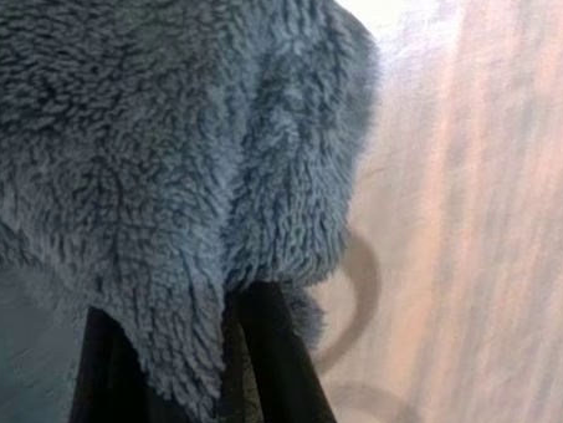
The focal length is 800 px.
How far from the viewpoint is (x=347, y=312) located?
0.701 feet

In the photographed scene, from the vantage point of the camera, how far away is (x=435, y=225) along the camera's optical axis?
0.212 meters

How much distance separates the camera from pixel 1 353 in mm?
185

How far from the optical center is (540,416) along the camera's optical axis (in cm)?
23.9

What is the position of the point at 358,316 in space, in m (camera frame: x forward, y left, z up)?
(0.215, -0.019, -0.027)

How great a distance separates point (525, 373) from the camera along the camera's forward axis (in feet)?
0.766

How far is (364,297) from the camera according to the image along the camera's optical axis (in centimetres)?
21.3

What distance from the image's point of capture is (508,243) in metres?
0.219

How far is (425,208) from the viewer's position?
20.9 cm

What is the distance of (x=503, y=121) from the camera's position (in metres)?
0.207
